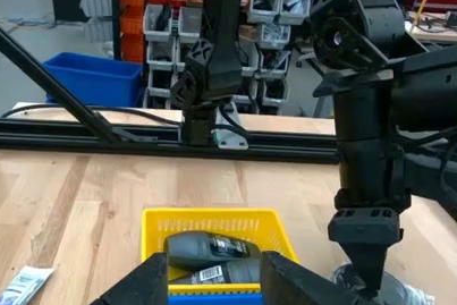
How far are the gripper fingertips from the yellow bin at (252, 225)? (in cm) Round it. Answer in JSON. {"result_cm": 32}
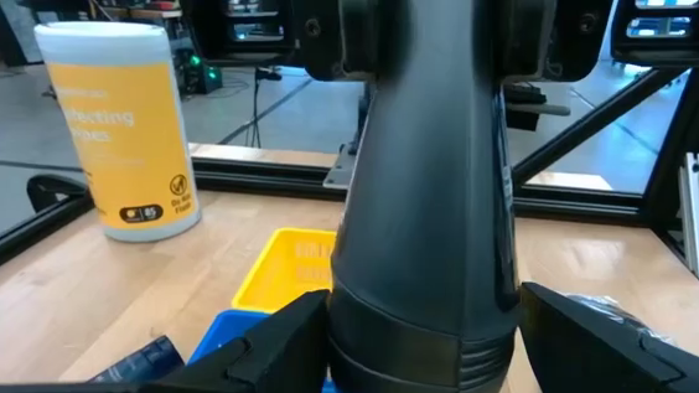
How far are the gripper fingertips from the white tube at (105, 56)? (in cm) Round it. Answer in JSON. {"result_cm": 39}
